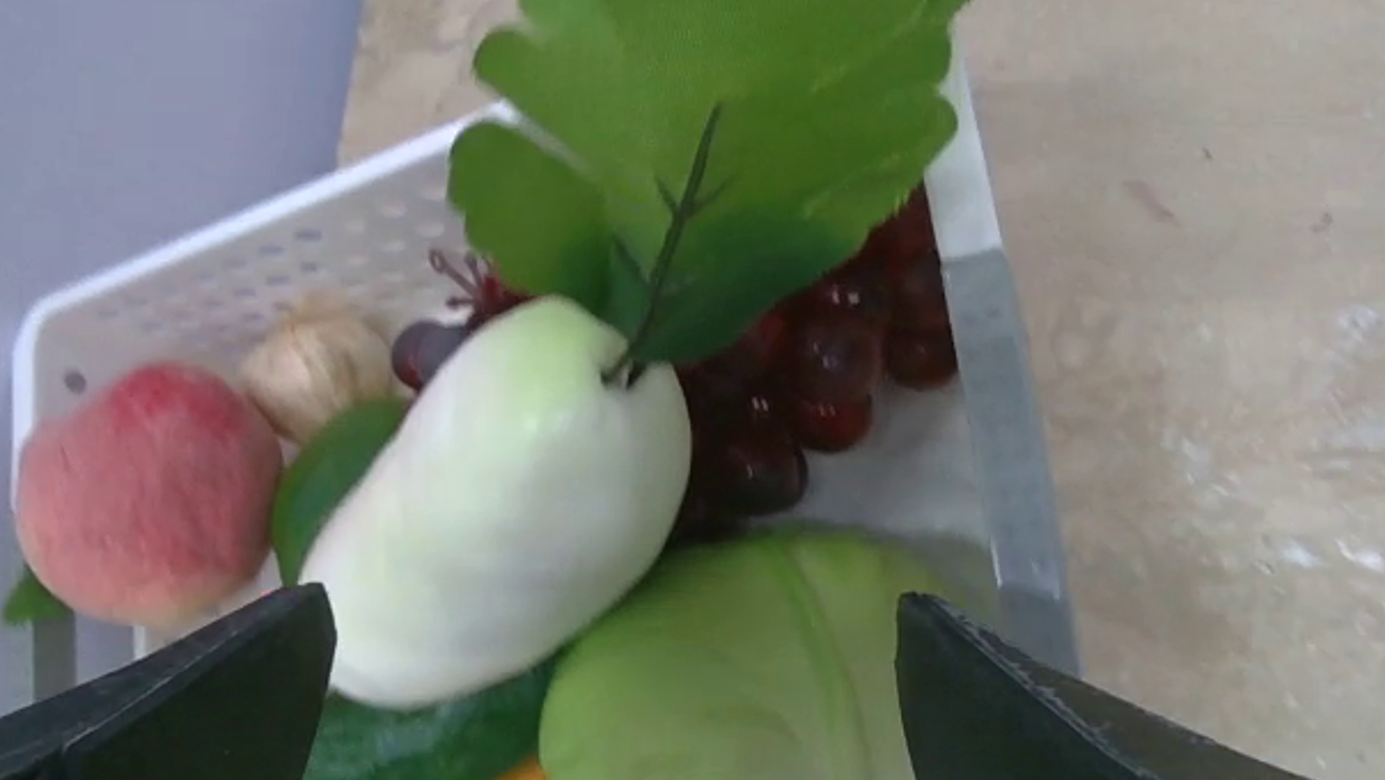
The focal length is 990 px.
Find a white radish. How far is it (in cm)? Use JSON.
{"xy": [501, 524], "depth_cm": 18.0}
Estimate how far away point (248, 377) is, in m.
0.307
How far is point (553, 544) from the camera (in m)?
0.181
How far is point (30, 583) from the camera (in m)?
0.289
